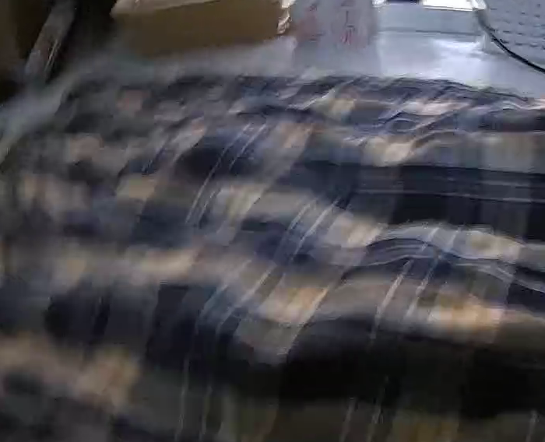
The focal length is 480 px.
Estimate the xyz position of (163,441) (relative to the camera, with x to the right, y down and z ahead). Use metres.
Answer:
(-0.032, 0.057, 0.118)

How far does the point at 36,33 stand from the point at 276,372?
557 mm

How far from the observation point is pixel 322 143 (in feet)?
0.675

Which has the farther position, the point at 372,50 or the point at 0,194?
the point at 372,50

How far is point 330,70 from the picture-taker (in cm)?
34.7

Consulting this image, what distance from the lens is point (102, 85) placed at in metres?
0.355

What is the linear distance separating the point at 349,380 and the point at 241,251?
0.213 ft

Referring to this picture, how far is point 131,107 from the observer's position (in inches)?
12.25

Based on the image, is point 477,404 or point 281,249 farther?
point 281,249

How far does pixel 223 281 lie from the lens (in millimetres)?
151

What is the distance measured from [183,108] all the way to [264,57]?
0.451 ft

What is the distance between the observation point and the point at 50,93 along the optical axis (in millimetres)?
433

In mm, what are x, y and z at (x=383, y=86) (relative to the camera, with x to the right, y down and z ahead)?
(56, -75, 250)

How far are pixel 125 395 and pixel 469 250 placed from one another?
0.113m

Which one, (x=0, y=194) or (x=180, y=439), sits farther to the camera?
(x=0, y=194)

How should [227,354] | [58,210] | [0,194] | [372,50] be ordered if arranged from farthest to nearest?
[372,50], [0,194], [58,210], [227,354]

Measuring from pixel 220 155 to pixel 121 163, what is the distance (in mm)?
66

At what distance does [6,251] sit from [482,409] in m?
0.220

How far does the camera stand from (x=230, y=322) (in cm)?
13.3

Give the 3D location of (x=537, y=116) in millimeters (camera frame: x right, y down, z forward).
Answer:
(94, -43, 155)

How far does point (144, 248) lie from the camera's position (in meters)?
0.176

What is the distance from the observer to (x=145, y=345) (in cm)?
13.8

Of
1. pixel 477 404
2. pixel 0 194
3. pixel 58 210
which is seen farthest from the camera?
pixel 0 194
